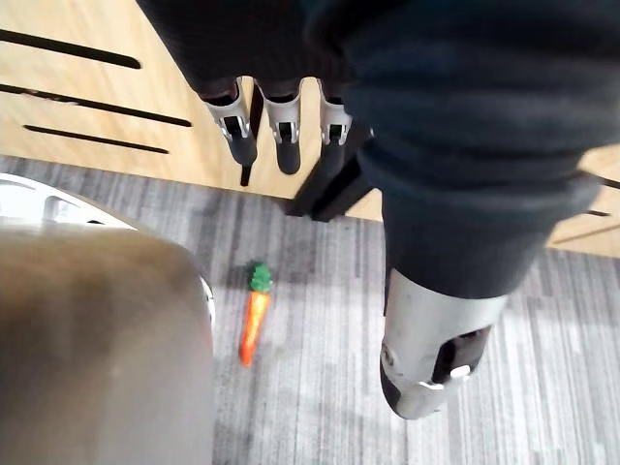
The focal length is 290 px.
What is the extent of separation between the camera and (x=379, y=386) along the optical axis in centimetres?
67.2

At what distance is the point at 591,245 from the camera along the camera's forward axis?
0.834 m

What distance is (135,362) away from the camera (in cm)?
11.9

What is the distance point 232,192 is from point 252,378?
16.25 inches

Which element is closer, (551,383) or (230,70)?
(230,70)

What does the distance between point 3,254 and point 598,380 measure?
4.033 ft

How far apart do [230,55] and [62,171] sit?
0.774 metres

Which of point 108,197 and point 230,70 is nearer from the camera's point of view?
point 230,70

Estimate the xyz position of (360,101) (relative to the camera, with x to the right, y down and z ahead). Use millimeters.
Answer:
(10, -31, 66)

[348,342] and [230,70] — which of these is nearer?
[230,70]

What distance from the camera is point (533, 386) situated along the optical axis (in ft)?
2.544

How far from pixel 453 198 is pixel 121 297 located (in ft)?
0.430

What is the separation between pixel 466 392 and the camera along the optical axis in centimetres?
72.5

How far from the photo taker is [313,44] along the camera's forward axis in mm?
68

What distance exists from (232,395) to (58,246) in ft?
1.916

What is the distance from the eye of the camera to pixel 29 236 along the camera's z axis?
0.106m

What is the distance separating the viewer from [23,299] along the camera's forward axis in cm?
8.2

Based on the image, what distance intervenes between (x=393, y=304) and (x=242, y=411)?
0.624 m

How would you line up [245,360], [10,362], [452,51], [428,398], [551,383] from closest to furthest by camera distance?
[452,51], [10,362], [428,398], [245,360], [551,383]

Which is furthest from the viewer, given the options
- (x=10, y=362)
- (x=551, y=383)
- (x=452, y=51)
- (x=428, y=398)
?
(x=551, y=383)

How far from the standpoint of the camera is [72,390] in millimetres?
89

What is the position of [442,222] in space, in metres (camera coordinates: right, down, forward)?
(0.028, -0.004, 0.067)

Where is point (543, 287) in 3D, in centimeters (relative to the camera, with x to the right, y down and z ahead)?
(67.7, 13.7, 88.1)
